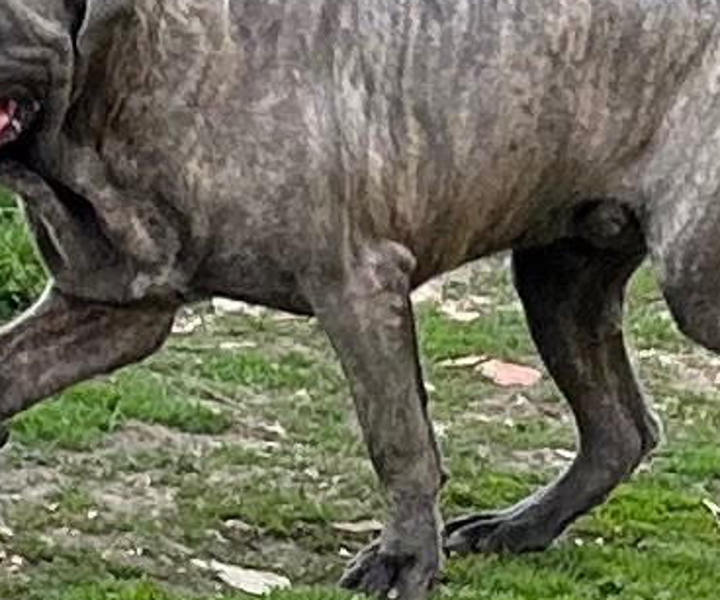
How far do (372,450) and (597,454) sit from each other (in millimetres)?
732

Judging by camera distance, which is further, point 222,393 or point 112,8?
point 222,393

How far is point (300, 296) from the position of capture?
17.8 feet

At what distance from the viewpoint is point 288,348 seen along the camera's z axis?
7.47 m

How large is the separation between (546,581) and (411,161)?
86 cm

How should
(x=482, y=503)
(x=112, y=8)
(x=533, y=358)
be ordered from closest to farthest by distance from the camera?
(x=112, y=8)
(x=482, y=503)
(x=533, y=358)

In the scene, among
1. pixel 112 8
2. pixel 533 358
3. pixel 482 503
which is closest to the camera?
pixel 112 8

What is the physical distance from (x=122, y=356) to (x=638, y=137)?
1.03 m

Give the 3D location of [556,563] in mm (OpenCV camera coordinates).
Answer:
(377, 506, 5972)

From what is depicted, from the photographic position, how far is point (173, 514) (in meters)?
6.10

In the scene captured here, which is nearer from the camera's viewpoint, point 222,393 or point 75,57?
point 75,57

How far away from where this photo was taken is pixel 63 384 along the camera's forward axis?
5.62 m

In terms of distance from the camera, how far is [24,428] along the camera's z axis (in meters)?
6.51

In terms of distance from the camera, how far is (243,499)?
624 cm

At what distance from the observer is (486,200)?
5656mm

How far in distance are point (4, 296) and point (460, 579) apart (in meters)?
2.08

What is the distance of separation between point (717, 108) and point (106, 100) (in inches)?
45.8

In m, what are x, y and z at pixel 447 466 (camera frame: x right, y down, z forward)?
(0.19, 0.36, 6.68)

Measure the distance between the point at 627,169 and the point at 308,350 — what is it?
1.86 m

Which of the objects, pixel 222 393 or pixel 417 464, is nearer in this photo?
pixel 417 464

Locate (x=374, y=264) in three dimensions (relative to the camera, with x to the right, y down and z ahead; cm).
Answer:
(3, -6, 546)

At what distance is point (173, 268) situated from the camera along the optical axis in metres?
5.40

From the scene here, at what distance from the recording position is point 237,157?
17.5 ft
